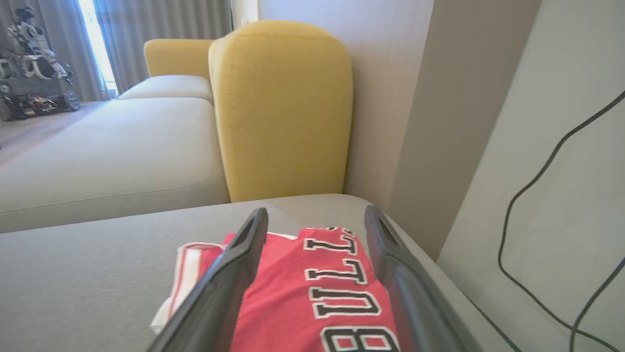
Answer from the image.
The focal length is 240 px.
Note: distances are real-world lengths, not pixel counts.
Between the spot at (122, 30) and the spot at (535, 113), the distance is 3.93 metres.
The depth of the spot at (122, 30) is 2.71 metres.
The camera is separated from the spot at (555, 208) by 0.45 metres.
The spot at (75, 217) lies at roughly 0.50 metres from the camera.
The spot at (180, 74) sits 2.41 metres from the camera.
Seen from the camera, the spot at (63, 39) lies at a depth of 2.52 metres.
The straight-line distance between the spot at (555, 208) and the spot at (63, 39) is 4.27 metres.
